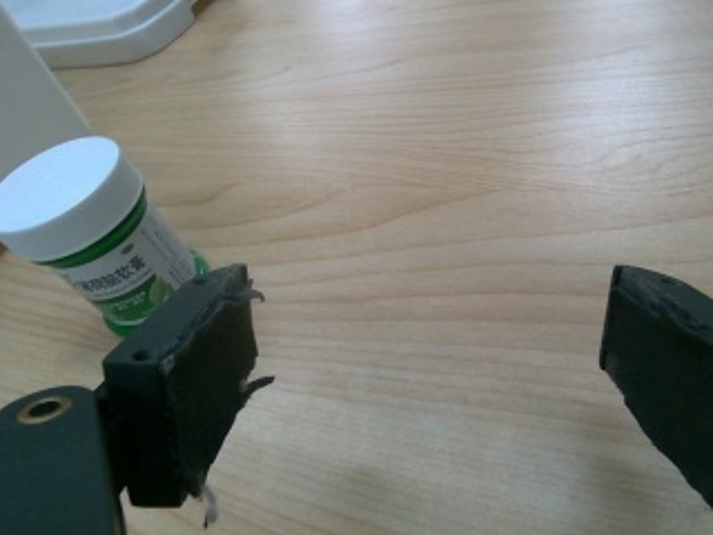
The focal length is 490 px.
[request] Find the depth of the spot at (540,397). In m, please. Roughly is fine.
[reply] 0.12 m.
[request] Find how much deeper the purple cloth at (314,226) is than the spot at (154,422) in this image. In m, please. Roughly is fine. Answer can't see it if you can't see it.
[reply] can't see it
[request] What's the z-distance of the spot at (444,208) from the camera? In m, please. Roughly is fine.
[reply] 0.17 m.
